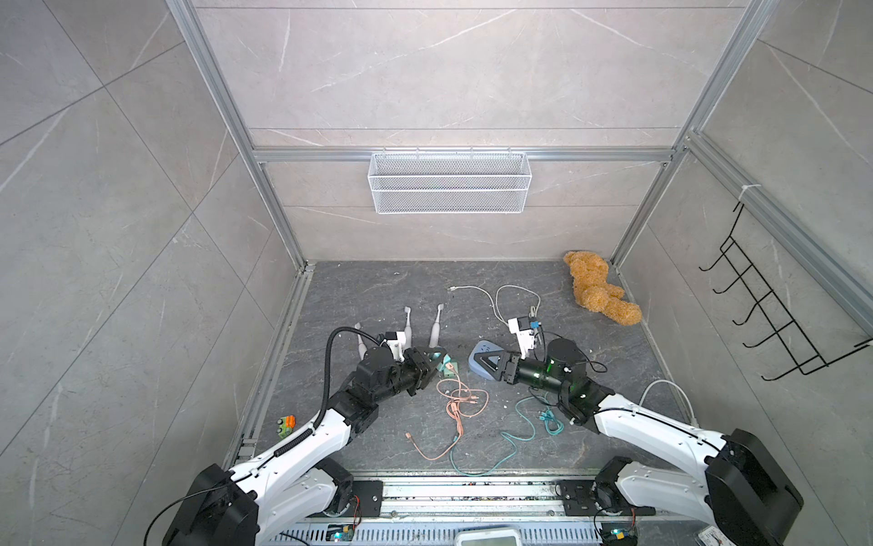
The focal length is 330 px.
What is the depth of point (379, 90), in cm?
81.8
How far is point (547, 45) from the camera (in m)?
0.751
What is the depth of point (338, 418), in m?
0.574
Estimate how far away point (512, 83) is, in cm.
80.9
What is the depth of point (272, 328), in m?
1.097
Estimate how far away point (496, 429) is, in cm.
85.1
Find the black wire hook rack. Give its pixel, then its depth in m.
(805, 358), 0.594 m
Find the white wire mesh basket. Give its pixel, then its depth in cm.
(395, 174), 93.9 cm
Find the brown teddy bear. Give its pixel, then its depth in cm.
(589, 272), 108.5 cm
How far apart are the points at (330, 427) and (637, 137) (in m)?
1.045
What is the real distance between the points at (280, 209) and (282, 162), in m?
0.161
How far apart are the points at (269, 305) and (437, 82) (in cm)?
81.4
